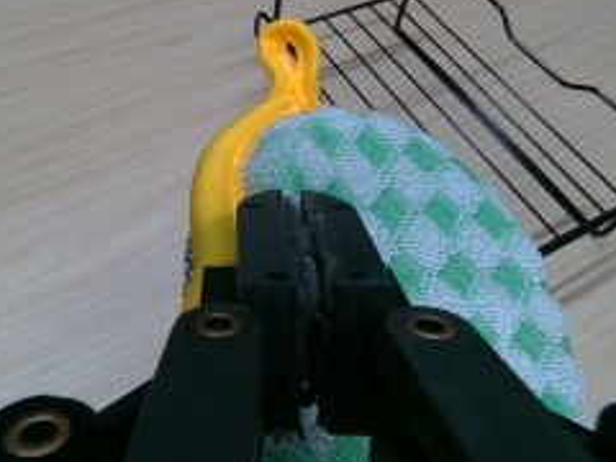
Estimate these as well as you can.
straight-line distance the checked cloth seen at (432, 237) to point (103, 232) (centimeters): 21.0
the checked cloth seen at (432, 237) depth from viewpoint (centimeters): 13.6
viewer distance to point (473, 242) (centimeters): 14.0
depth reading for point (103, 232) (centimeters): 29.3
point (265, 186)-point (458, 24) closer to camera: point (265, 186)
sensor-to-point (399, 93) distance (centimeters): 37.8
